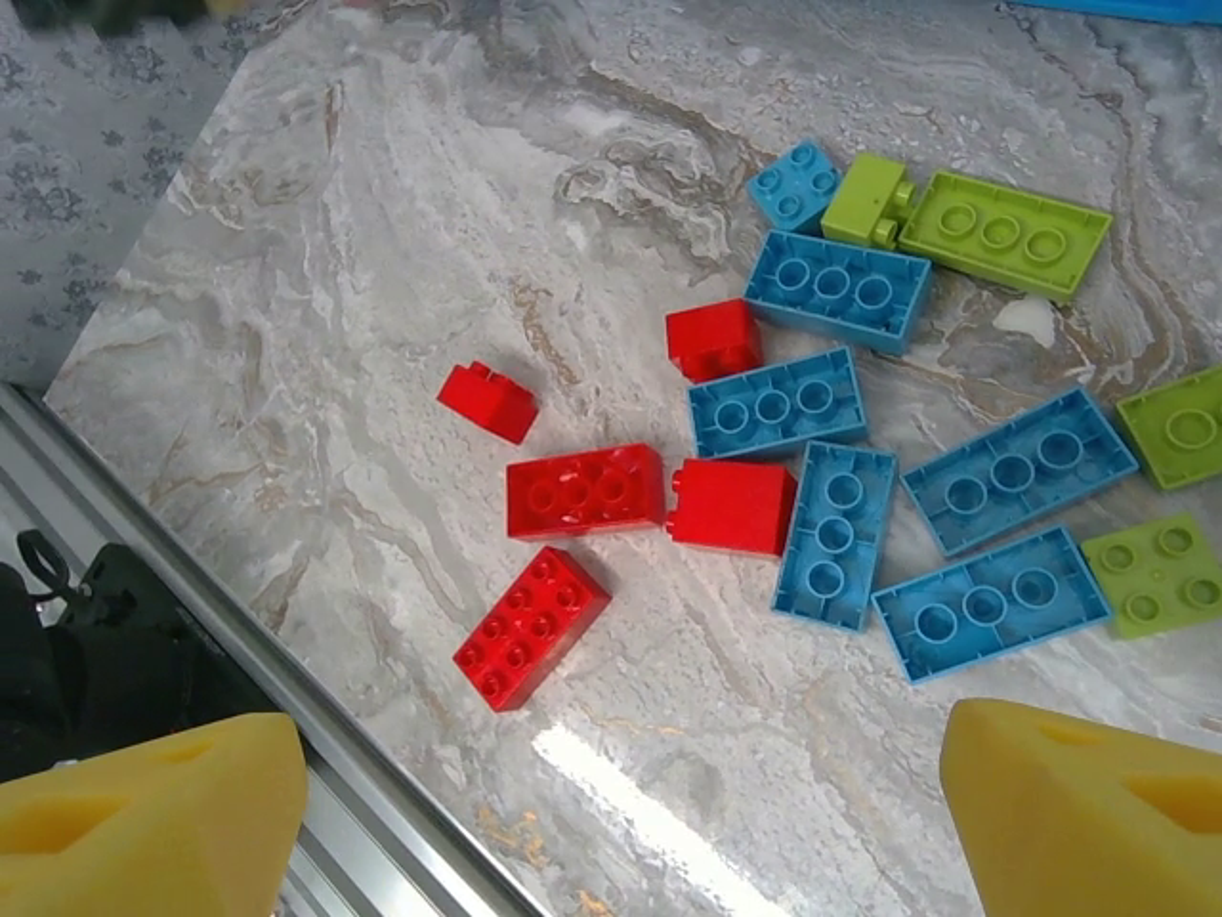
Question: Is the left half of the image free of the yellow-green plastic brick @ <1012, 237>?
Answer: yes

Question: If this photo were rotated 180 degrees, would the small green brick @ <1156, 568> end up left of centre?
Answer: yes

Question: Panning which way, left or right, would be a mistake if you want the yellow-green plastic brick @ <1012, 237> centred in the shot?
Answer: left

